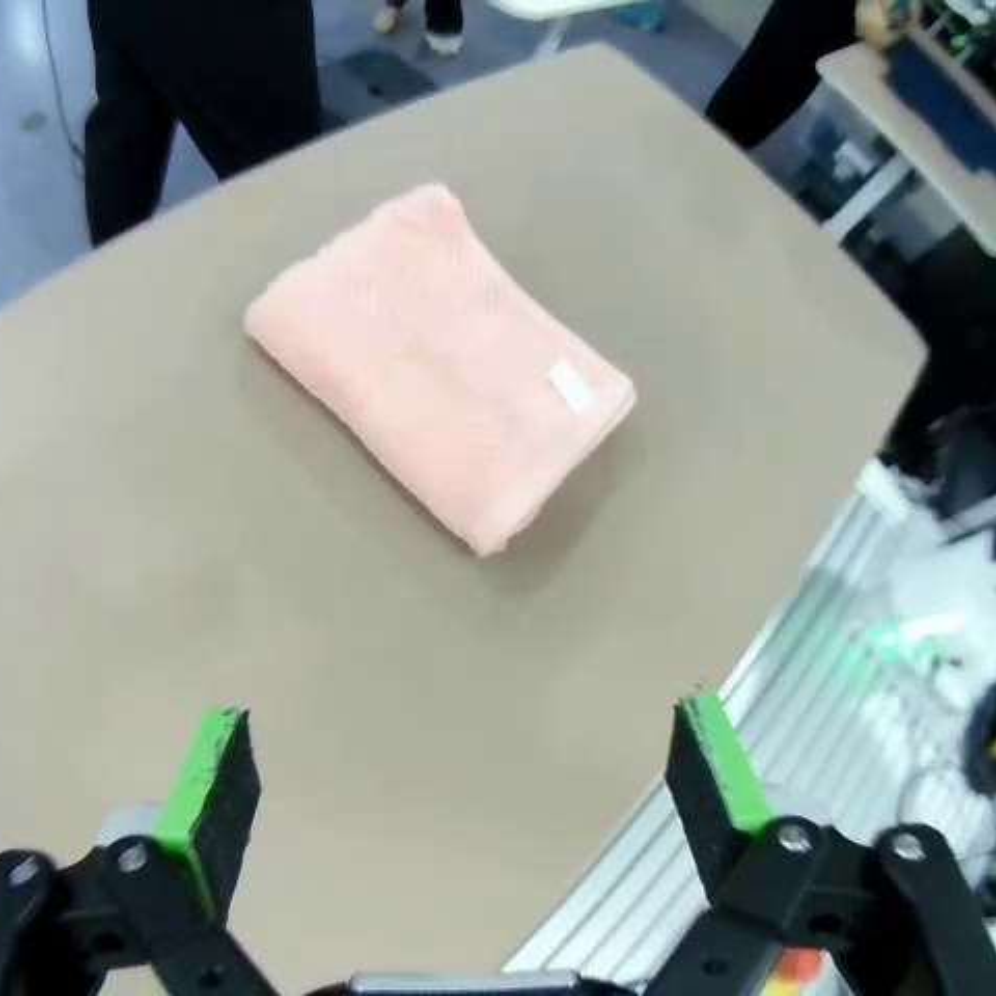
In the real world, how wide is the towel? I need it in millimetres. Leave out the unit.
242

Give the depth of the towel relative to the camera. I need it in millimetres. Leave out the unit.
520

